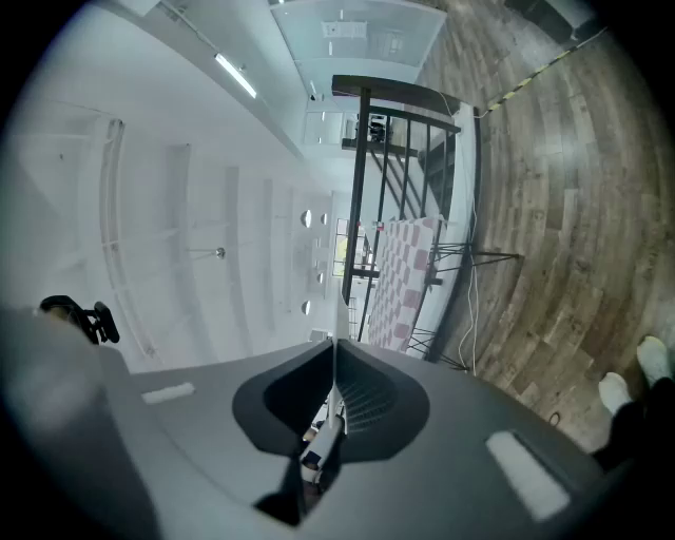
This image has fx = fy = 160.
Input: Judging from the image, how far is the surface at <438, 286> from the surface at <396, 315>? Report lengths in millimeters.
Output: 996 mm.
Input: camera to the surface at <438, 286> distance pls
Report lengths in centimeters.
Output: 150.6 cm.
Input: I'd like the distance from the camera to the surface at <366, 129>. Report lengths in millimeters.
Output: 1127 mm.
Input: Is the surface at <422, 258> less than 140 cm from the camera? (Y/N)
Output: Y.
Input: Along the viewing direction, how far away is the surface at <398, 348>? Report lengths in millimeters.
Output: 800 mm.
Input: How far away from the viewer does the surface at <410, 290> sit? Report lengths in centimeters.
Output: 70.8 cm.
